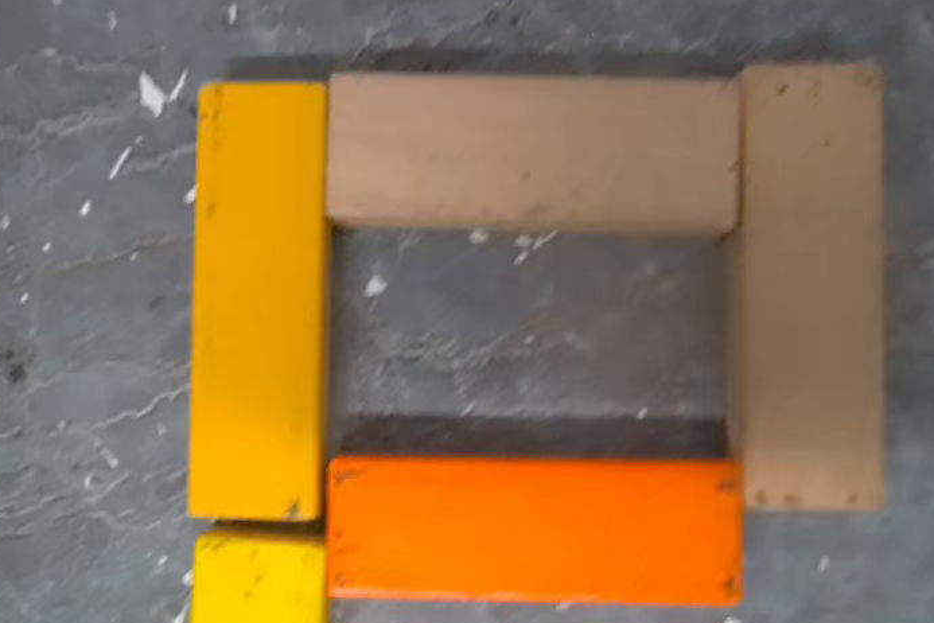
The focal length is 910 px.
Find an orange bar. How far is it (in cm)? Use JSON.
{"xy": [443, 528], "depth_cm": 20.1}
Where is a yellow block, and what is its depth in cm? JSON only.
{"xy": [264, 232], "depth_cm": 20.1}
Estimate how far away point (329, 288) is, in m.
0.204
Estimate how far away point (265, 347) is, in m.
0.201
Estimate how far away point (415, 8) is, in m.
0.214
